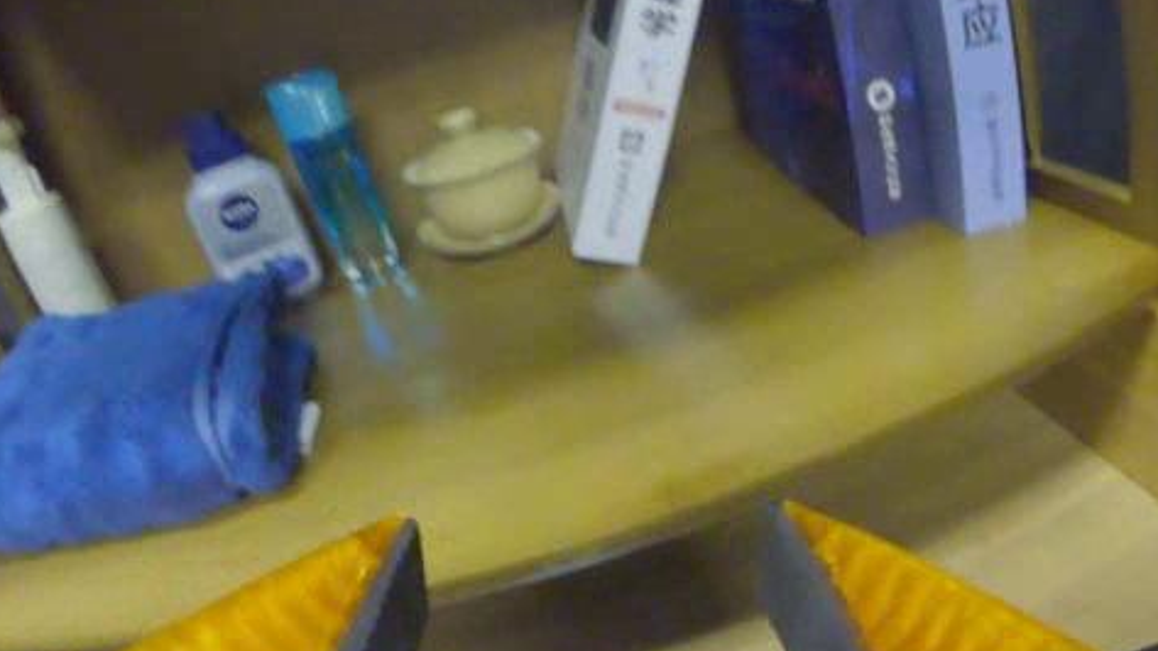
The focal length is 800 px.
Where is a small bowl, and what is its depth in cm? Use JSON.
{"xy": [468, 179], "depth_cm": 42.5}
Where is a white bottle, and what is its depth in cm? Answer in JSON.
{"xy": [35, 221], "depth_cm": 38.1}
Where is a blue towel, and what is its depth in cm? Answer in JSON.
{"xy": [121, 429], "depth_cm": 24.9}
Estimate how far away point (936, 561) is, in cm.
28.1
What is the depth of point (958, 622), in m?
0.092
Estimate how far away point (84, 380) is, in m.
0.275
